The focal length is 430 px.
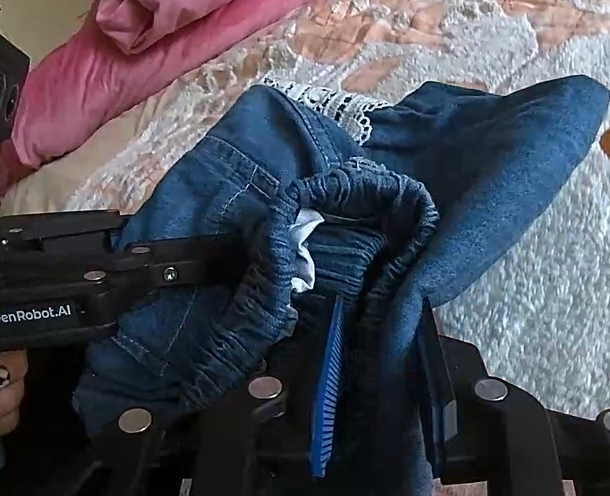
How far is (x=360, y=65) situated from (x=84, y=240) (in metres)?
0.277

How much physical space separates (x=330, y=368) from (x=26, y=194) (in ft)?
2.399

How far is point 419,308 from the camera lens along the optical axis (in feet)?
0.362

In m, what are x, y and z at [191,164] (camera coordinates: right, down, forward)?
(-0.049, -0.034, 0.173)

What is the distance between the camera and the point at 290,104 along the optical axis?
174 millimetres

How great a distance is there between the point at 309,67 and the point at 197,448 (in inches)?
15.34

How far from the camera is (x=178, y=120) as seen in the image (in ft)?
1.599

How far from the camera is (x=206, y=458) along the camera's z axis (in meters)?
0.062

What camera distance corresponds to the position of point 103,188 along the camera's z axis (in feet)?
1.445

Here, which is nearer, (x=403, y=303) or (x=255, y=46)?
(x=403, y=303)

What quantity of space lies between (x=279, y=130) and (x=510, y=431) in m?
0.143

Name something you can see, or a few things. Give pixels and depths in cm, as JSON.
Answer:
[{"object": "pants", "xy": [353, 189], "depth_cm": 12.7}]

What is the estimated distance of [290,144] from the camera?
16.8 centimetres

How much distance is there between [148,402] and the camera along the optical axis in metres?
0.147

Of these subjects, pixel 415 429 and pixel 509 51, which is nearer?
pixel 415 429

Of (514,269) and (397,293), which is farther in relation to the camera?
(514,269)

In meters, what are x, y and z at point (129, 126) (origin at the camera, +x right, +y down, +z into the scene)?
(-0.268, -0.171, 0.583)

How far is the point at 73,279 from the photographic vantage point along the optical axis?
0.365ft
